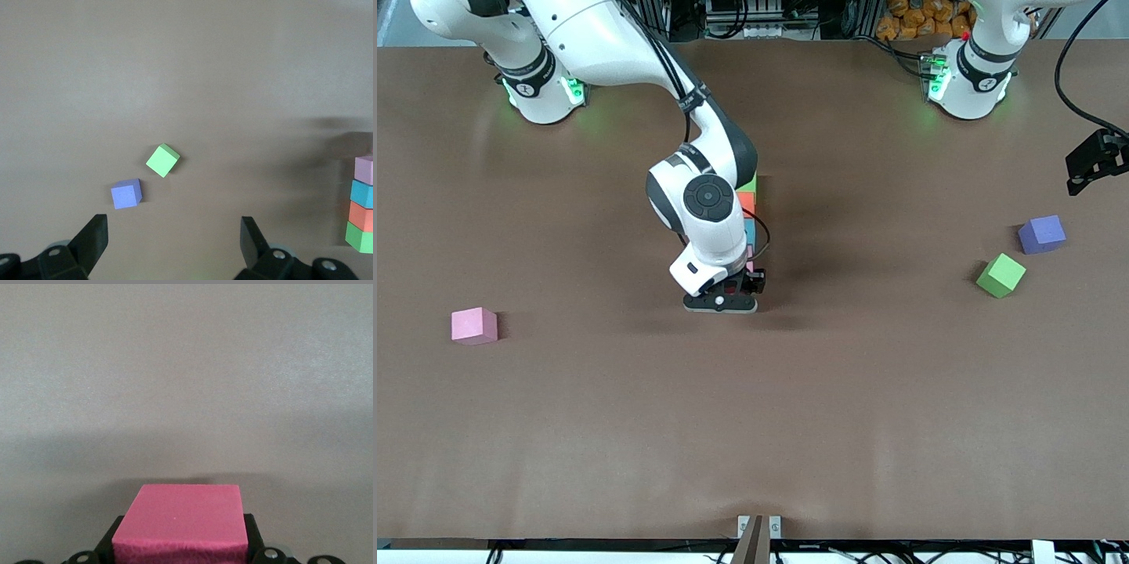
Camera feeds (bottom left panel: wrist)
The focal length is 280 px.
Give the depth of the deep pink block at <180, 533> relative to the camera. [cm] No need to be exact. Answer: 12 cm.
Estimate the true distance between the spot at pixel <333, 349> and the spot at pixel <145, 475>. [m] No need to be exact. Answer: Roughly 0.18 m.
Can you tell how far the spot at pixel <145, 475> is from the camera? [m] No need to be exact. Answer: 0.24 m from the camera.
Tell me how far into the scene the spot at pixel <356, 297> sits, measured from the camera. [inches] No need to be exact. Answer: The depth is 8 in.
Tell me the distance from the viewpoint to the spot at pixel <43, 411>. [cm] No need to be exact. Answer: It's roughly 24 cm from the lens.
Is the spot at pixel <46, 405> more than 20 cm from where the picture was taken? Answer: yes
